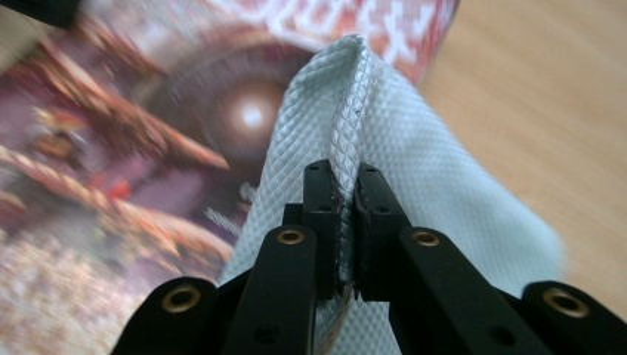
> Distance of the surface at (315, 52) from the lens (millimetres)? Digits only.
176
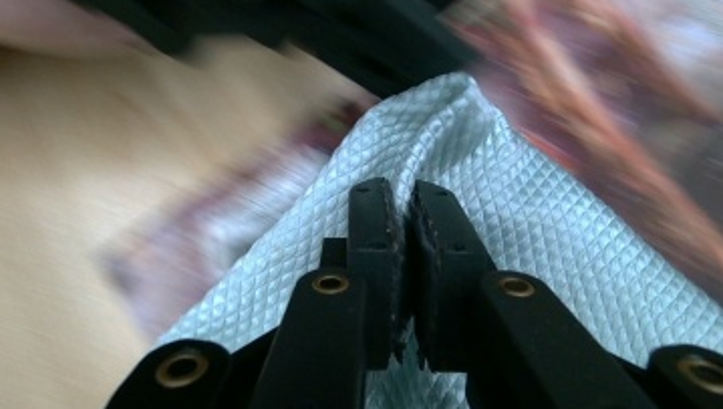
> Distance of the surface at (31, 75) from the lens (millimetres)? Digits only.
128
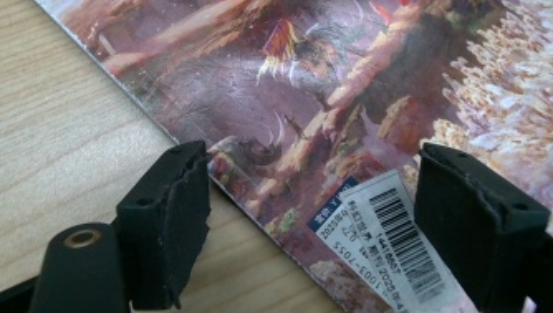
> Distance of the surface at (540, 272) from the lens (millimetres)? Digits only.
65
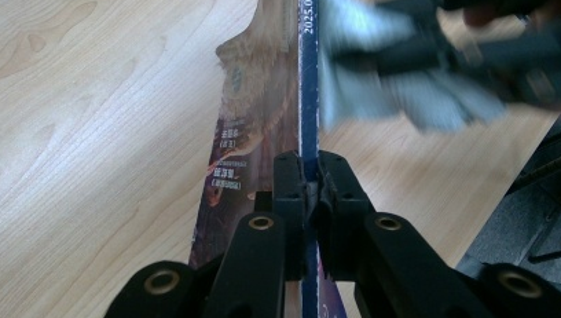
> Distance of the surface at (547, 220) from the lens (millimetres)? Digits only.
1146
